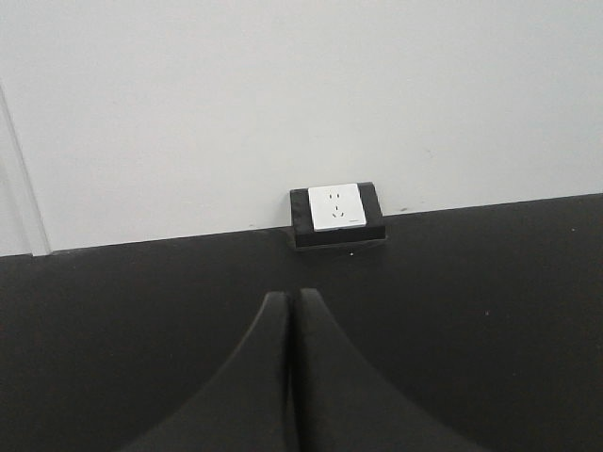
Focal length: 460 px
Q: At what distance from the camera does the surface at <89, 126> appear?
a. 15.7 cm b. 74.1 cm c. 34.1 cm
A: b
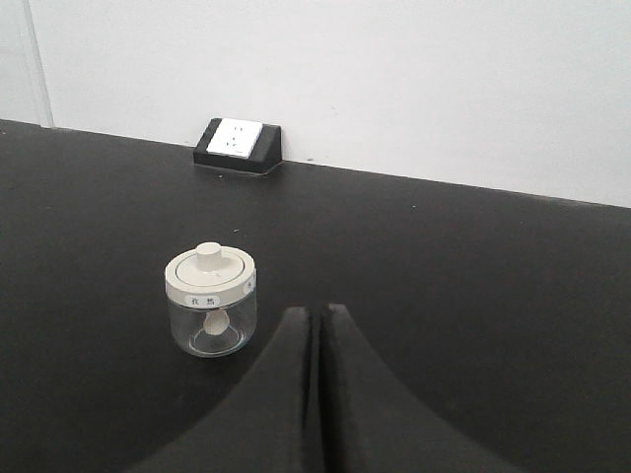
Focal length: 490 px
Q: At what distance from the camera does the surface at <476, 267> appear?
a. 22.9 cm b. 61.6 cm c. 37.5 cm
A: b
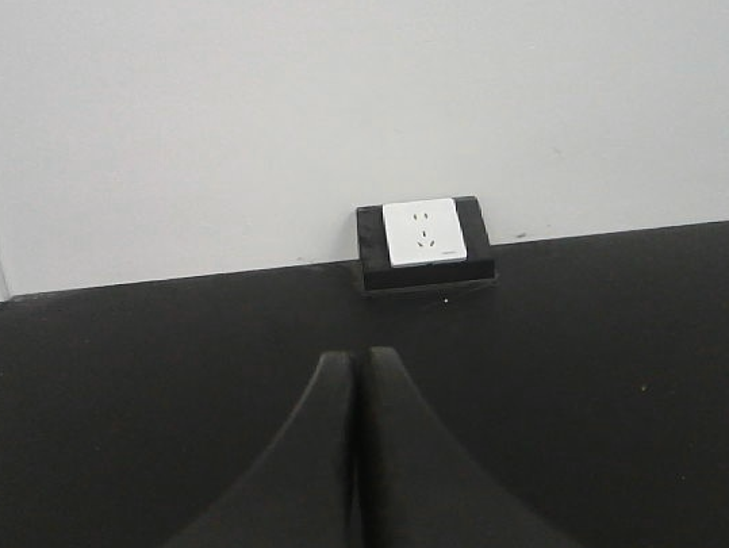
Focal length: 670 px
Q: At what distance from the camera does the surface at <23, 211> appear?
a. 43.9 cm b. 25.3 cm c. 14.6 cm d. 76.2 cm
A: d
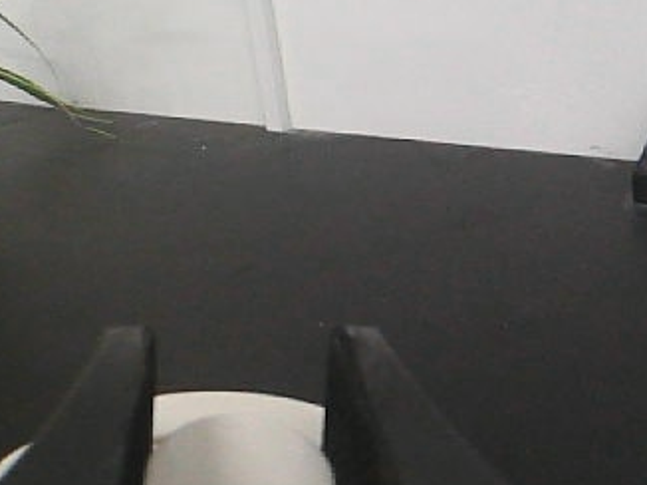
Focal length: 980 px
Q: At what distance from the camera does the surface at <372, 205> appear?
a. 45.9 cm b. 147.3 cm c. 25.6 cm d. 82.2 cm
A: d
